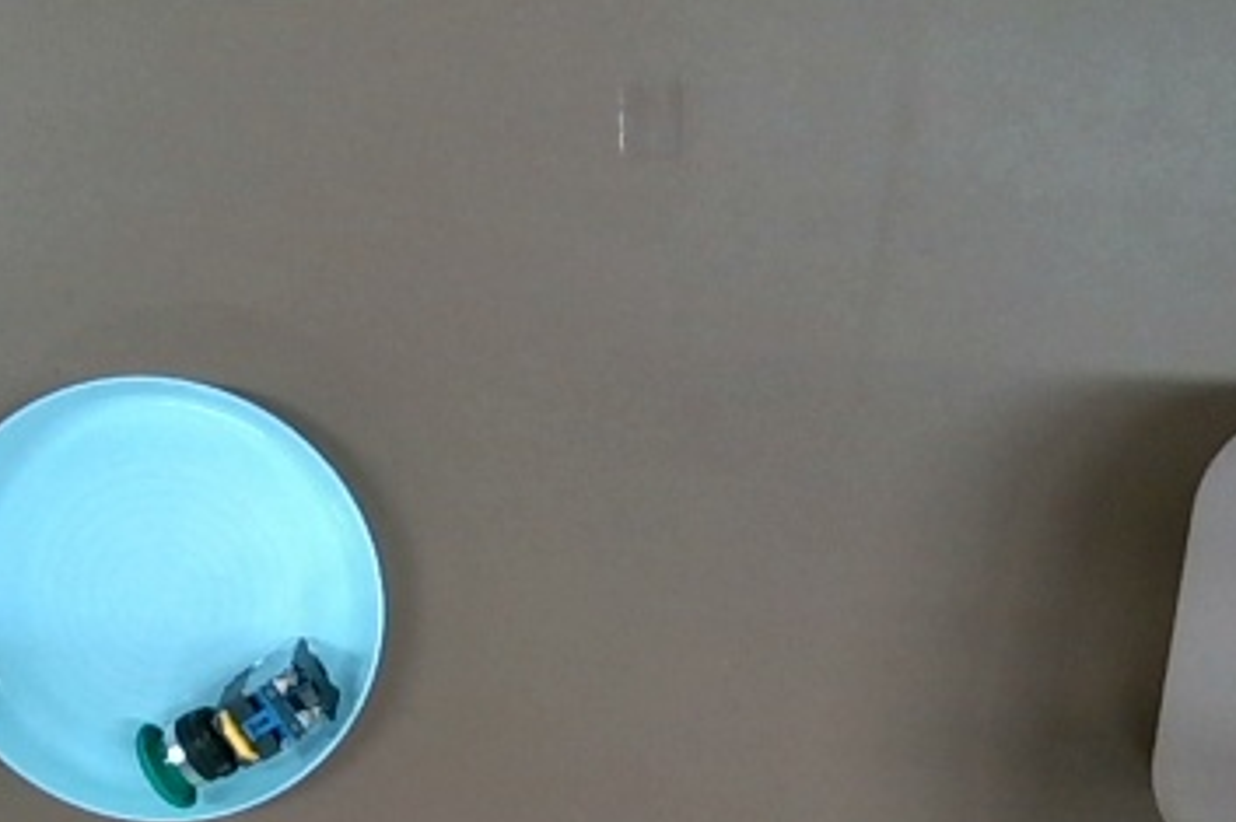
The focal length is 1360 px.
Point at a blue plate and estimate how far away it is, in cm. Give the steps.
Location: (145, 533)
Edge pixels: (154, 379), (154, 820)
Span in the image = 820 - 379 = 441 px
Actual span ≈ 18.7 cm
Depth = focal length · actual span / span in the image = 1360 · 18.7 / 441 = 57.7 cm
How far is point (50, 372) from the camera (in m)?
0.546
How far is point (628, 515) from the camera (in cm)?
55.6
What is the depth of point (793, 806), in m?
0.585
